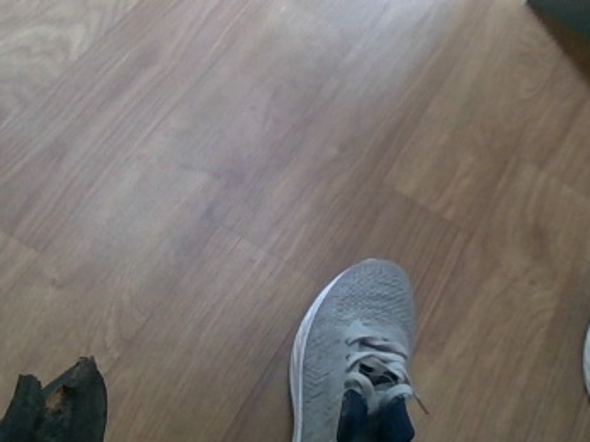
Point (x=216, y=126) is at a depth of 0.649 m.
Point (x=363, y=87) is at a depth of 0.707 m.
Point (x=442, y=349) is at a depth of 0.583 m.
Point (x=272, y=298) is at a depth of 0.574 m.
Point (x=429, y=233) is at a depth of 0.635 m.
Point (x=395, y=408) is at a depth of 0.480 m.
